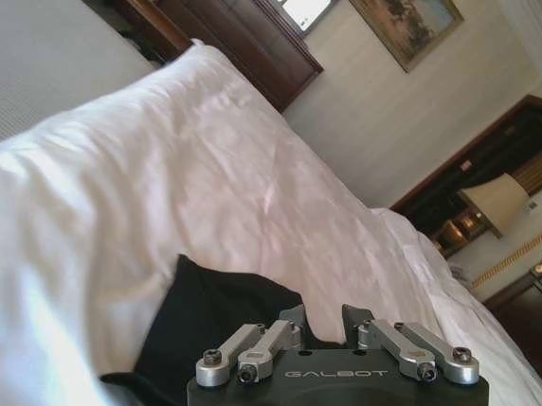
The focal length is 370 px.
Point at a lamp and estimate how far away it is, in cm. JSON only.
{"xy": [497, 199], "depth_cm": 243.6}
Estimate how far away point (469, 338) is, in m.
1.135
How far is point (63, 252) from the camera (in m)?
0.295
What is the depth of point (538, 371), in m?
1.869
